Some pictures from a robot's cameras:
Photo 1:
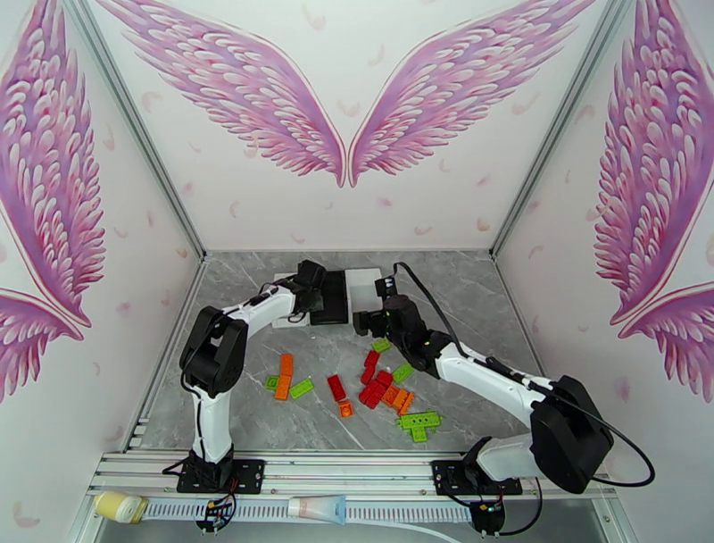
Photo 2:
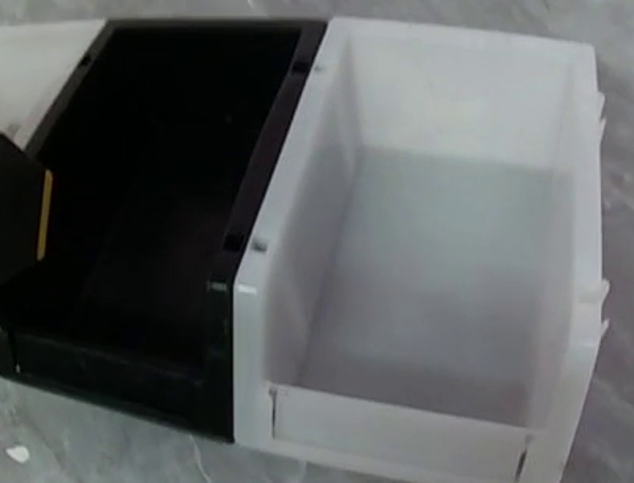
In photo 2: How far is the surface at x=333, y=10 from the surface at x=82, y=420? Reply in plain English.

From the surface at x=333, y=10 to the surface at x=82, y=420 it is 296 mm.

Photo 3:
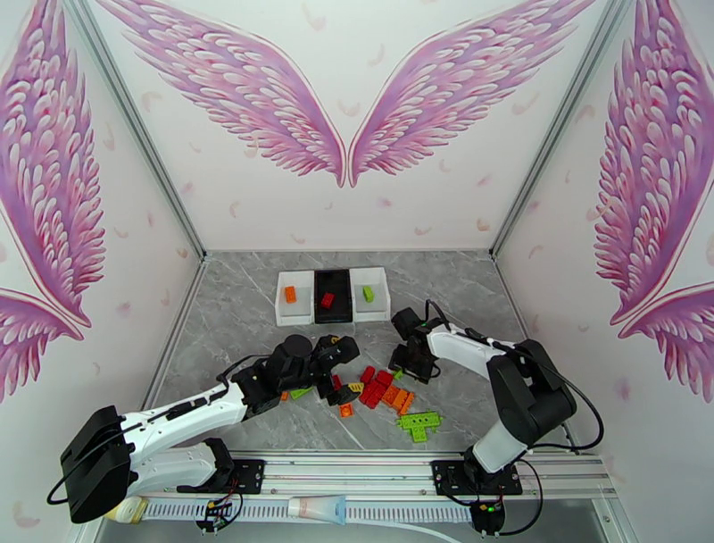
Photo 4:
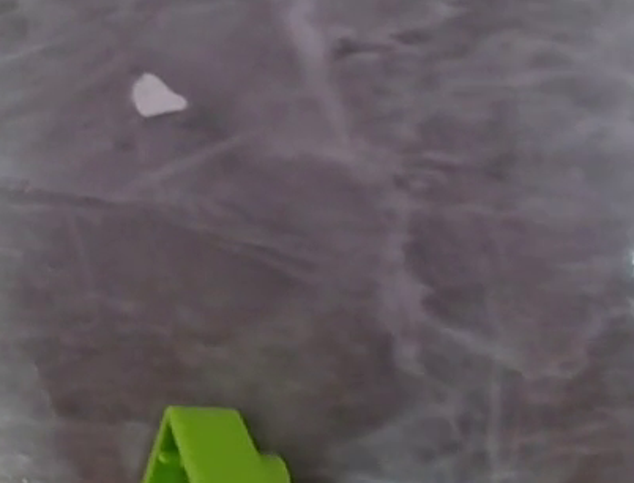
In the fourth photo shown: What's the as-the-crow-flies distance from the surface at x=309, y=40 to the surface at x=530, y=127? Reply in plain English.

The vector from the surface at x=309, y=40 to the surface at x=530, y=127 has a length of 24 mm.

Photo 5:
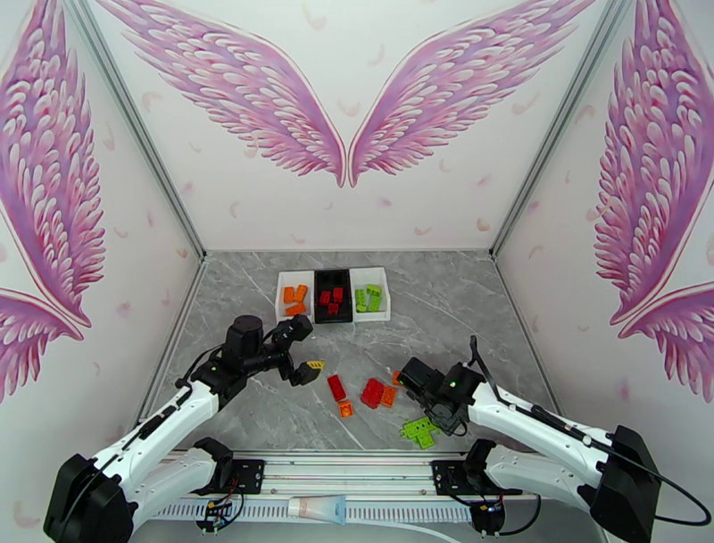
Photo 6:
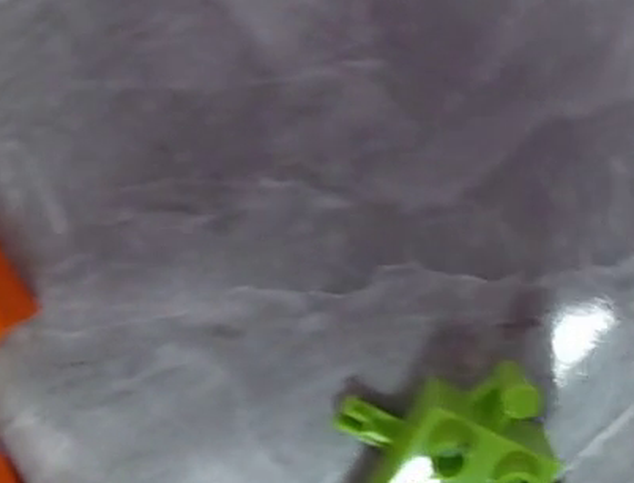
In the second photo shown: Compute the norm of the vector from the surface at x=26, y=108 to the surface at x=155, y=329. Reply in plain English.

Taking depth into account, the surface at x=26, y=108 and the surface at x=155, y=329 are 152 mm apart.

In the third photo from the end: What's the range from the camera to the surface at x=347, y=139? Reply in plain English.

From where the picture was taken, the surface at x=347, y=139 is about 68 mm away.

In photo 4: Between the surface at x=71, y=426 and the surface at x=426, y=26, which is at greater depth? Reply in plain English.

Between the surface at x=71, y=426 and the surface at x=426, y=26, the object deeper in the scene is the surface at x=71, y=426.

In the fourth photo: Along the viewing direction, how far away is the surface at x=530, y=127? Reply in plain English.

Measured from the camera, the surface at x=530, y=127 is 65 mm away.

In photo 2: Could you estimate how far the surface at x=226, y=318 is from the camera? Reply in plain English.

The surface at x=226, y=318 sits 227 mm from the camera.

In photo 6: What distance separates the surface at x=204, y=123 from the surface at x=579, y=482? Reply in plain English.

A straight line from the surface at x=204, y=123 to the surface at x=579, y=482 would be 120 mm long.

